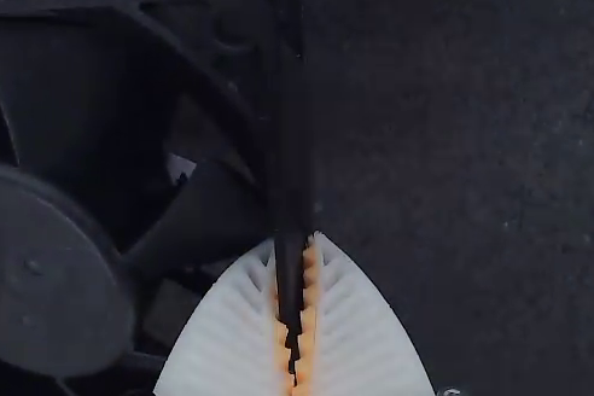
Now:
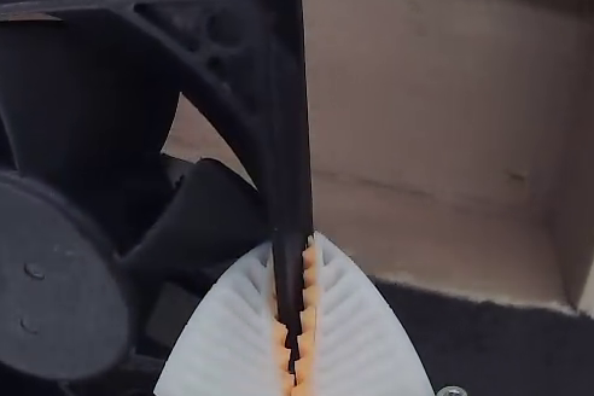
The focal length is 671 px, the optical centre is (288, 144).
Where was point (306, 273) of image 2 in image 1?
moved
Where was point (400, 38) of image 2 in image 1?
out of view
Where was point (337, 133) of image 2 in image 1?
out of view
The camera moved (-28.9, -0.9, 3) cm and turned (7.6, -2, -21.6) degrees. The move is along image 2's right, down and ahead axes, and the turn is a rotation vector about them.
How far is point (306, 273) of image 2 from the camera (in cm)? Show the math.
In image 1: it moved, so can't triangulate
Depth by eye ≈ 12.2 cm
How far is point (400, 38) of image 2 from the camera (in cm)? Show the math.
In image 1: out of view, so can't triangulate
Depth by eye ≈ 22.8 cm
